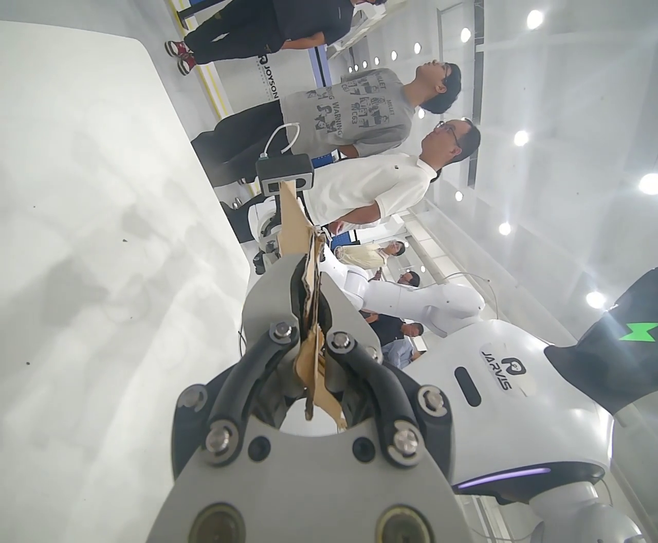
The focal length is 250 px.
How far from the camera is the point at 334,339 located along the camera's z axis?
0.086 metres

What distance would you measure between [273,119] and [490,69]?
334.0cm

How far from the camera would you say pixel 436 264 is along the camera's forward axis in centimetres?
488.5

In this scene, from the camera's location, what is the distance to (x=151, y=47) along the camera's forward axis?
1.496 metres

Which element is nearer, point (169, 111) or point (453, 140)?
point (169, 111)

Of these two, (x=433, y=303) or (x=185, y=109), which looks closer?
(x=433, y=303)

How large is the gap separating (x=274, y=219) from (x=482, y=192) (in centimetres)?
447.5

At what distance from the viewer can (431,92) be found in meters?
1.236

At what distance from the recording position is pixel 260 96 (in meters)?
2.379

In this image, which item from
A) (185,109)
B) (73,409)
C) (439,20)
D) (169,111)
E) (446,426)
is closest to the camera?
(446,426)

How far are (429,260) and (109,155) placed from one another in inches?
210.79

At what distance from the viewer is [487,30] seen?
264.1 centimetres

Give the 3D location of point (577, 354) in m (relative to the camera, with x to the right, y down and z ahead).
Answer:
(0.467, 0.139, 0.402)

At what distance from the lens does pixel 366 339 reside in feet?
0.300

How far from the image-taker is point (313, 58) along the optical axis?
2239 mm

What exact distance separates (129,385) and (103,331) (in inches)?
2.86

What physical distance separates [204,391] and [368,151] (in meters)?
1.475

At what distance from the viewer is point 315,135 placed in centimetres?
130.3

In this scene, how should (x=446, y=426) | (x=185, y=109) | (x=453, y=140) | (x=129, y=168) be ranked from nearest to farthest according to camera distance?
(x=446, y=426) < (x=129, y=168) < (x=453, y=140) < (x=185, y=109)

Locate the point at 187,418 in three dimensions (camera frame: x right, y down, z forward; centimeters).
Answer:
(-3.5, 4.0, 6.7)

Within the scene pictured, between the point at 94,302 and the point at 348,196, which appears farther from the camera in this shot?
the point at 348,196

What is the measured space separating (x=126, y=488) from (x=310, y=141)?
4.778 ft

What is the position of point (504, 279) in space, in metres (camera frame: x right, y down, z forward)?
(2.976, 0.053, 3.745)
